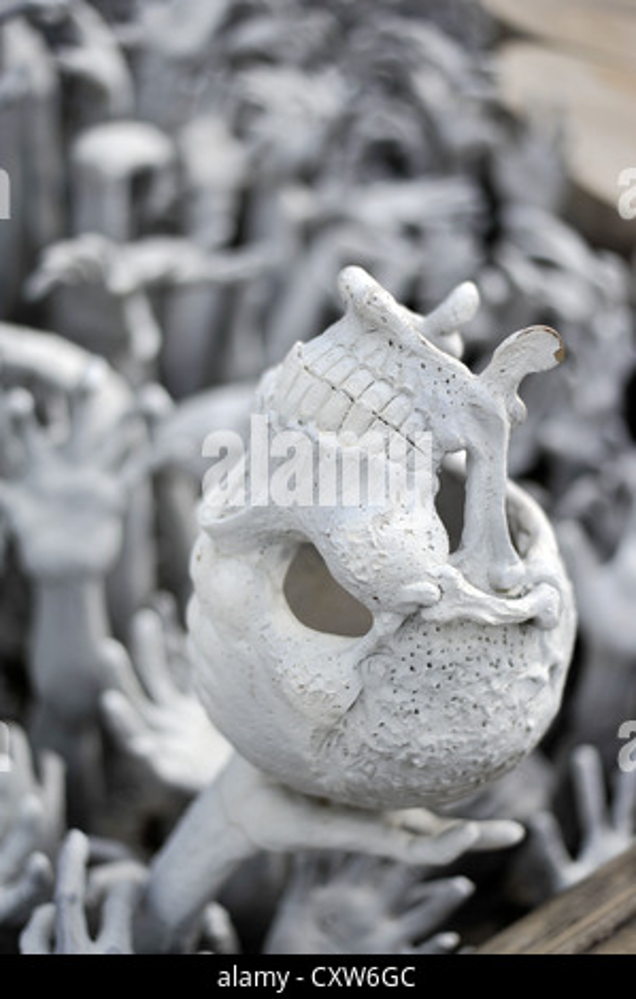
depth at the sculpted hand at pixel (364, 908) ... 115.5 cm.
